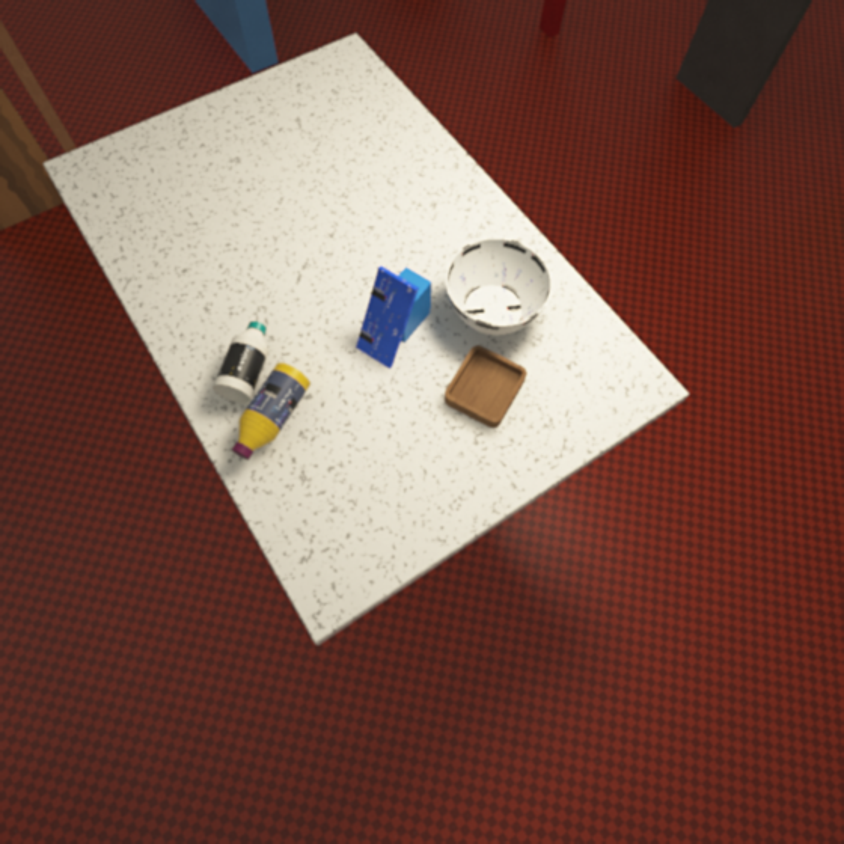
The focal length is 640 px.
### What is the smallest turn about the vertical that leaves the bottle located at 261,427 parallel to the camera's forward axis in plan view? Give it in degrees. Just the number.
25

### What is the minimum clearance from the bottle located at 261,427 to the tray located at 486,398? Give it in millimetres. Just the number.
210

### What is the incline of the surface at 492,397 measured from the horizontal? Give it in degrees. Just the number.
0

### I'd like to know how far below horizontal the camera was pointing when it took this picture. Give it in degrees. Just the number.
66

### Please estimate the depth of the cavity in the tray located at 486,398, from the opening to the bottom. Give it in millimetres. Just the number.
18

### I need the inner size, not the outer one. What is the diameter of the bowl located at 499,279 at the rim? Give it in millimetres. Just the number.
165

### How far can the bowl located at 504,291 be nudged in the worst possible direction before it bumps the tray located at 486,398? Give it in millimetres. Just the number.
22

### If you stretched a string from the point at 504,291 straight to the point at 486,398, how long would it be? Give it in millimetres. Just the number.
213

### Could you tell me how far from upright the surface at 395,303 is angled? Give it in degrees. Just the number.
28

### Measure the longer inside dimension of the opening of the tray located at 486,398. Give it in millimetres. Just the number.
97

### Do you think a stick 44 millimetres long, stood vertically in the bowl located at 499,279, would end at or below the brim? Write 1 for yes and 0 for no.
1

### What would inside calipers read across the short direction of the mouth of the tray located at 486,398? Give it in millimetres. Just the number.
86

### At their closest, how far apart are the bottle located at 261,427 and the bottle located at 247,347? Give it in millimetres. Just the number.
8

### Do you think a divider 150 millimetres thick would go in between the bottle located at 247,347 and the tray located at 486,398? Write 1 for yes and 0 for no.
1

